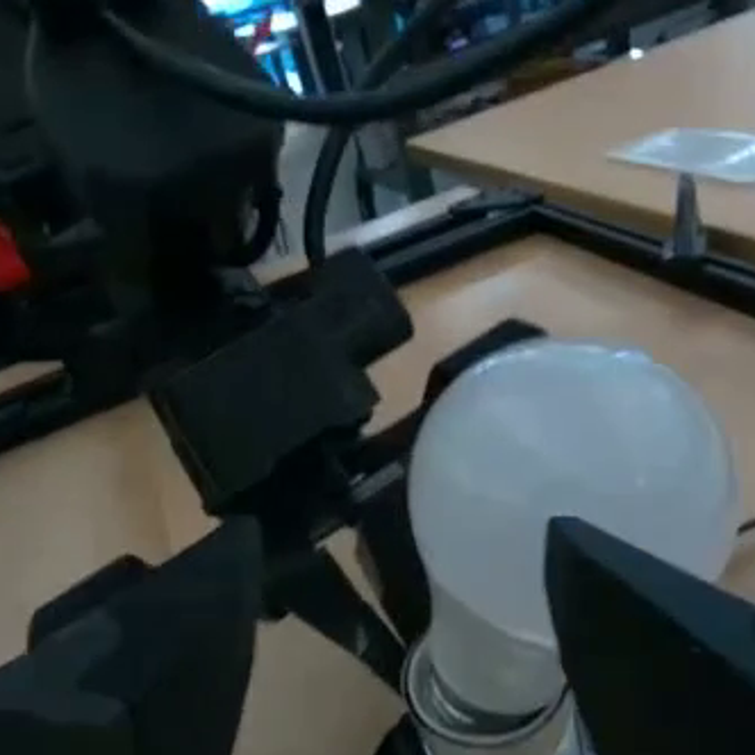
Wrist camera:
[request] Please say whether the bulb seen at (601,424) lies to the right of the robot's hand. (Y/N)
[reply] Y
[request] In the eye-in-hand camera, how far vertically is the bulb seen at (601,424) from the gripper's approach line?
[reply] up by 0.7 centimetres
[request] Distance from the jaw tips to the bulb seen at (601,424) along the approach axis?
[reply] 2.8 centimetres
